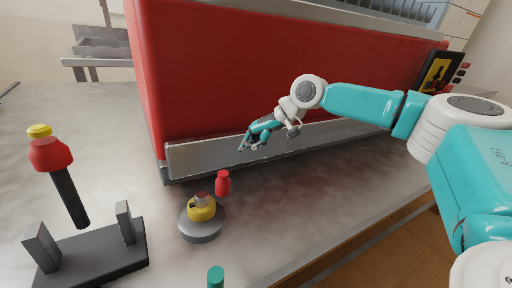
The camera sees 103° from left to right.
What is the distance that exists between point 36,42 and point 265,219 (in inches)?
155.74

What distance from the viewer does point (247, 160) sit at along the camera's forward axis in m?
0.716

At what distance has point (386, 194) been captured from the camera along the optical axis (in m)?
0.723

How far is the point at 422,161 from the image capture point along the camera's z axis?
0.867 ft

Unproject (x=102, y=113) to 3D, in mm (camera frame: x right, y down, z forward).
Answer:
(-764, -152, 1020)

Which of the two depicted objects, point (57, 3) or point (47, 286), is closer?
point (47, 286)

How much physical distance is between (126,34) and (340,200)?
2581 mm

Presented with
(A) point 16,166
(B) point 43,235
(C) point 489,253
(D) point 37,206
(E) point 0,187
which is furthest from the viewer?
(A) point 16,166

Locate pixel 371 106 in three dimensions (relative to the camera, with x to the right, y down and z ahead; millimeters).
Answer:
(169, -55, 299)

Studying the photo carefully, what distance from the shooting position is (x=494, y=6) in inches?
95.93

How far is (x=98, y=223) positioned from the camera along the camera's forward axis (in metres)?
0.505

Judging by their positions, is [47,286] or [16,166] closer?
[47,286]

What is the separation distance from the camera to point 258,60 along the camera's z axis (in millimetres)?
612

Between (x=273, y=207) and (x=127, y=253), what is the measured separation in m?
0.372

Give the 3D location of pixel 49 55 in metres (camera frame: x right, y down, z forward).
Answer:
(-2.856, -1.224, 2.836)

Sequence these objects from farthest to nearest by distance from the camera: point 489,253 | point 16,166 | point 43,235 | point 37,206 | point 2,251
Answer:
point 16,166 > point 37,206 > point 2,251 > point 43,235 > point 489,253

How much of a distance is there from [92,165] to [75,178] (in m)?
0.068

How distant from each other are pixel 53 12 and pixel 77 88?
8.125 ft

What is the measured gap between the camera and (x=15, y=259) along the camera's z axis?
1.366ft

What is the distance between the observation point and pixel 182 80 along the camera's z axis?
0.533m

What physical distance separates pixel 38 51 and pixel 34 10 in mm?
492

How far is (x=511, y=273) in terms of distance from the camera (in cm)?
10.2

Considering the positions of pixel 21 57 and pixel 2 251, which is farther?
pixel 21 57
